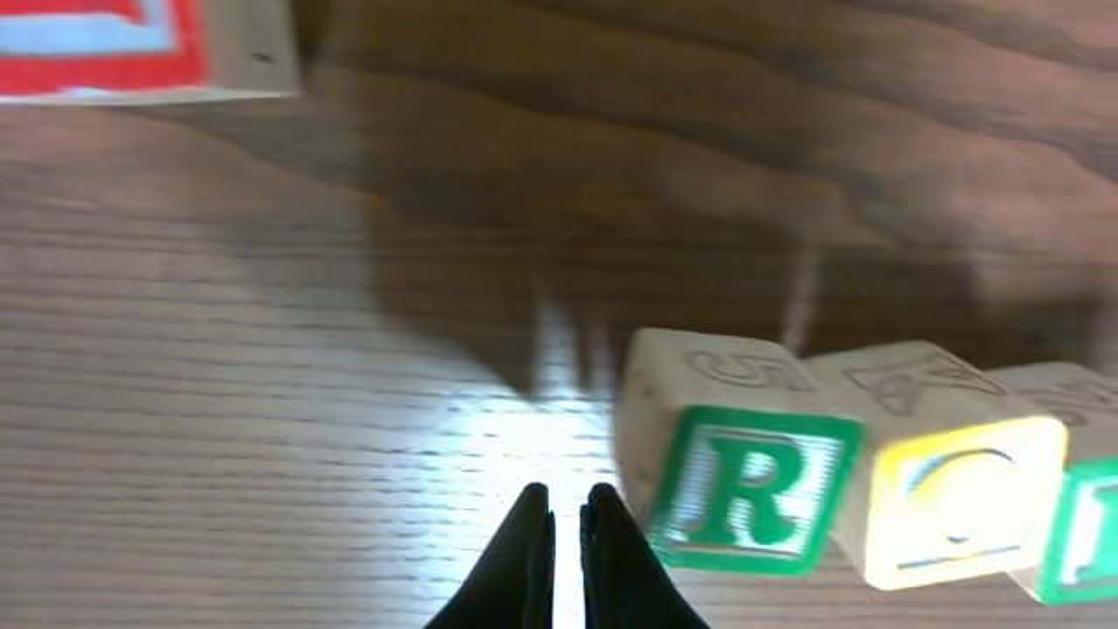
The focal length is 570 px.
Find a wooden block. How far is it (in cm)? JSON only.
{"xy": [945, 516], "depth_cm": 9.0}
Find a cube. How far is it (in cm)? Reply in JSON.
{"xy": [1073, 575], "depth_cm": 9.7}
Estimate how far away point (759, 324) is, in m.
0.110
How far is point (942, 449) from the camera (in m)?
0.086
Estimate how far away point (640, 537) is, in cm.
7.4
